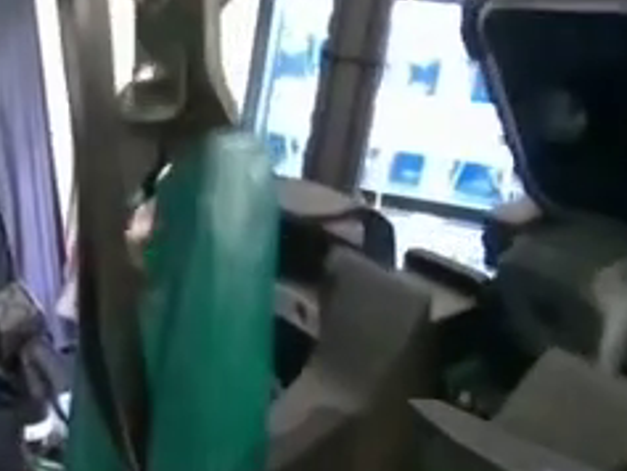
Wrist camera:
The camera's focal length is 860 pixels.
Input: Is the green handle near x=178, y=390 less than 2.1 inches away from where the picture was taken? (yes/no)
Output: no
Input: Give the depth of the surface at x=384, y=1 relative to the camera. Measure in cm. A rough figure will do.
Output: 61 centimeters
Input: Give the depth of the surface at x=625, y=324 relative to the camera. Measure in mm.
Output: 152 millimeters
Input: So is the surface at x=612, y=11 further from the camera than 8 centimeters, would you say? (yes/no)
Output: yes
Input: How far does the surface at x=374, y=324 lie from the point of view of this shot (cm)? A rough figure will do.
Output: 16 centimeters
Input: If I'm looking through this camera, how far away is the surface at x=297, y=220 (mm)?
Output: 202 millimeters
